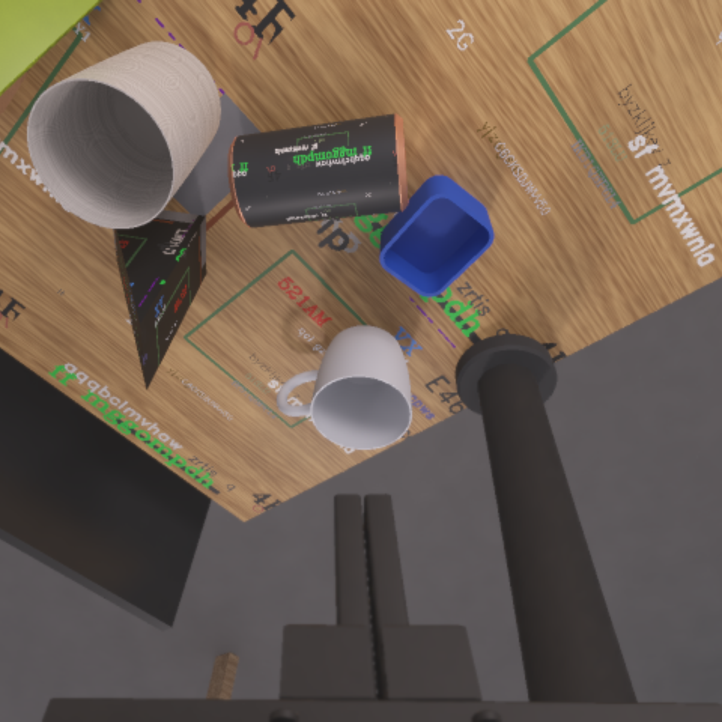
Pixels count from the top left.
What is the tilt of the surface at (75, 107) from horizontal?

89°

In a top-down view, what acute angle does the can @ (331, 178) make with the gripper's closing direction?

8°

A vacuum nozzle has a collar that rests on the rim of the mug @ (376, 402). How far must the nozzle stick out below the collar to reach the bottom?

8 cm

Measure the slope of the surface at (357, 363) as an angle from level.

89°

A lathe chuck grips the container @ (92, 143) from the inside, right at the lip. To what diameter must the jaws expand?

9 cm

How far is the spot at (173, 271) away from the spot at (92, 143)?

10 cm

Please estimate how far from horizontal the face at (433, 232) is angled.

0°

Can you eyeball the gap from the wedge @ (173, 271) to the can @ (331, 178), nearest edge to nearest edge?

5 cm

